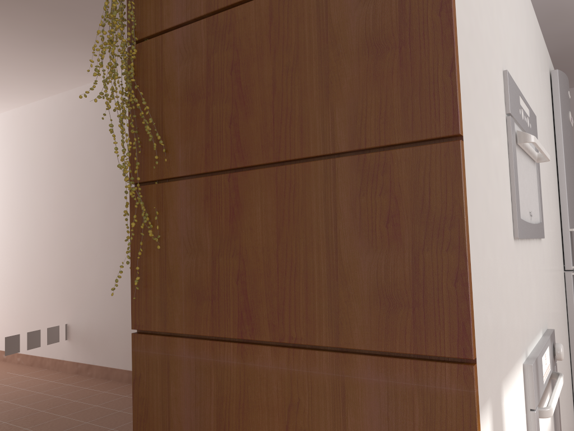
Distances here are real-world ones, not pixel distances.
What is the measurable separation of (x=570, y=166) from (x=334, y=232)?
7.12 ft

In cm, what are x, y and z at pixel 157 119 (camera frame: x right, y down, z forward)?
(-35, -26, 133)

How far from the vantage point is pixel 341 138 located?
1.03 meters

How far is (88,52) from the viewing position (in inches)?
144

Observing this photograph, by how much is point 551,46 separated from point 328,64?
11.7 feet

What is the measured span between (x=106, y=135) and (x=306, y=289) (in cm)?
357

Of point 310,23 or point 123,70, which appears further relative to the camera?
point 123,70

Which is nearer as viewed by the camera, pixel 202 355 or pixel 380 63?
pixel 380 63

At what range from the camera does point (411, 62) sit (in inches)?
37.4

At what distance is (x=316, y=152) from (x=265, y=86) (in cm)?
21

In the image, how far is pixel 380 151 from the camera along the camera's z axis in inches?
39.4

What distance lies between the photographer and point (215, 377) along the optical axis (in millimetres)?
1189

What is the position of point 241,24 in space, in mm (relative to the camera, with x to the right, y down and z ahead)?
(-109, -455, 1184)

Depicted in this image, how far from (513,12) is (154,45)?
44.2 inches

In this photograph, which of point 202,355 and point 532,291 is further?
point 532,291

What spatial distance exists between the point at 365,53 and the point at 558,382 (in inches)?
49.2

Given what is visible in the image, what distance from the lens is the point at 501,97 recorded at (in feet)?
4.26

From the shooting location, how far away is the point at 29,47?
3533 mm

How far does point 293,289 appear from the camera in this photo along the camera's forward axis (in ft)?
3.54

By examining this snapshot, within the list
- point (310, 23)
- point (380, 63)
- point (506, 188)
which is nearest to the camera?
point (380, 63)

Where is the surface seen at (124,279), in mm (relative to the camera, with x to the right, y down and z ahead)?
(-1302, 513, 3976)

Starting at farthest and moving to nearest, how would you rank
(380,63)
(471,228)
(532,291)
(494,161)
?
(532,291), (494,161), (380,63), (471,228)

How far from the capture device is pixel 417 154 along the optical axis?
3.08 feet
